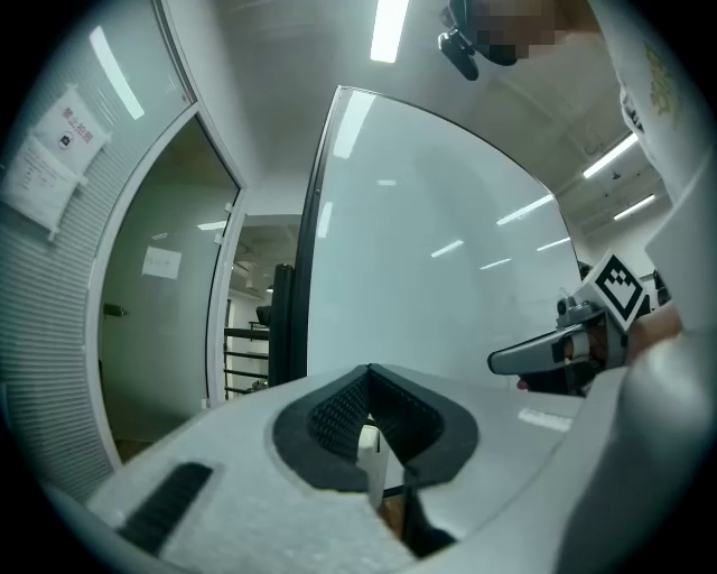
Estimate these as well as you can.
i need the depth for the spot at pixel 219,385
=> 1074 mm
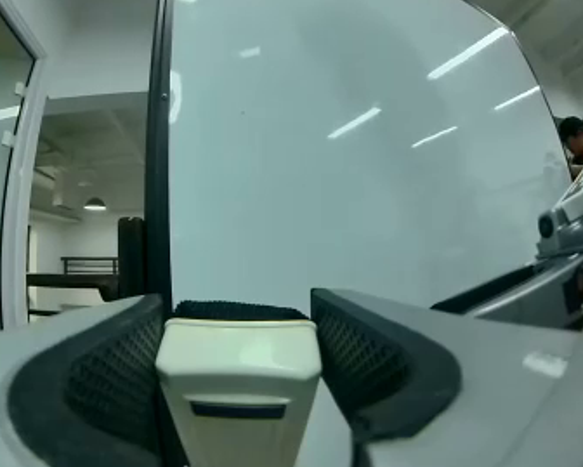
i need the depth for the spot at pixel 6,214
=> 904 mm
